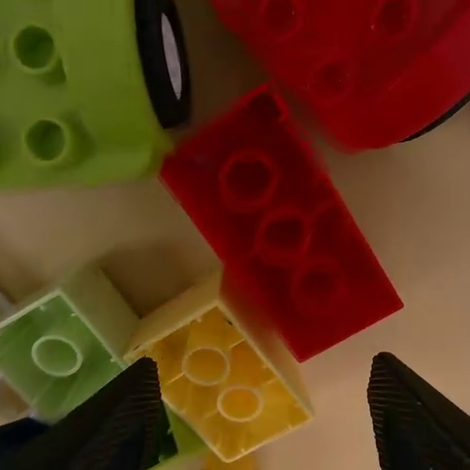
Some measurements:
Query: Is the red brick located at 280,230 too wide to fit between gripper fingers opened all the way to 6.9 centimetres?
Options: No | Yes
Result: No
Query: Is the yellow brick located at 224,376 located up or down from the red brick located at 280,230, as seen in the picture?
Options: down | up
Result: down
